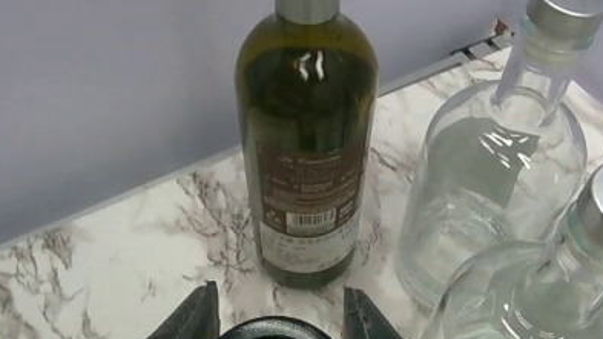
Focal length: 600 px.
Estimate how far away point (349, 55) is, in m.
0.28
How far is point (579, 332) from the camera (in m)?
0.26
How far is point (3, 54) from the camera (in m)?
0.38
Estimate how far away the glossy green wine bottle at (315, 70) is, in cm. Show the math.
Real span ≈ 7.0 cm
Endpoints: (237, 70), (376, 70)
Span in the image = 376 − 237 = 139 px
Distance = focal length × real span / span in the image = 600 × 7.0 / 139 = 30.2 cm
